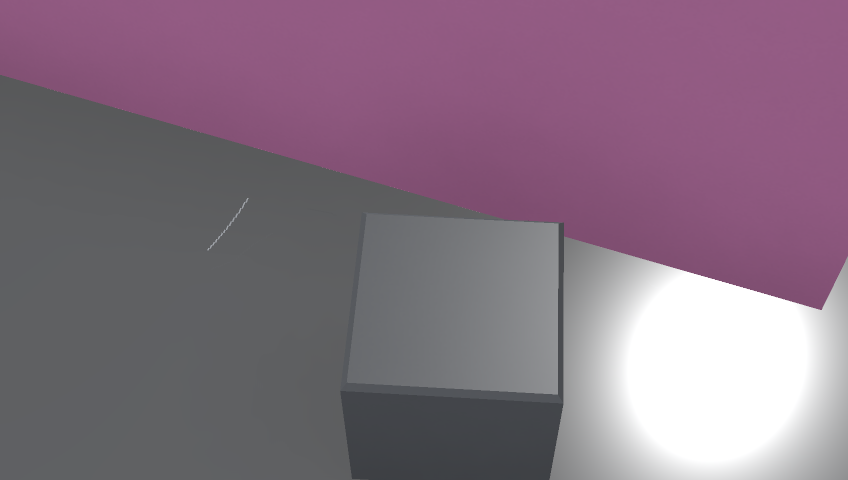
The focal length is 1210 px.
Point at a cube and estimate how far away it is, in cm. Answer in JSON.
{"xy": [454, 349], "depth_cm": 21.1}
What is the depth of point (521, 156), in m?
0.25
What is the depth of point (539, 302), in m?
0.22
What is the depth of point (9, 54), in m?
0.29
